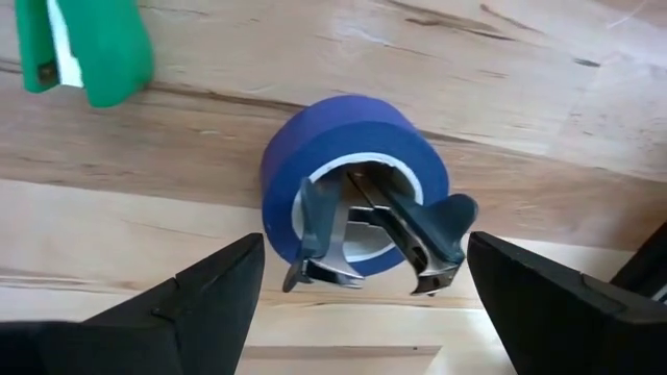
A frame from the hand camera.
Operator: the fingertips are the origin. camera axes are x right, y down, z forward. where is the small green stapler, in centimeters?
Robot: -7.1, -5.1, -3.0
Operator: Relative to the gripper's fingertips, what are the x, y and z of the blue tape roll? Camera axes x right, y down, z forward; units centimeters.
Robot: -0.8, -3.7, -1.2
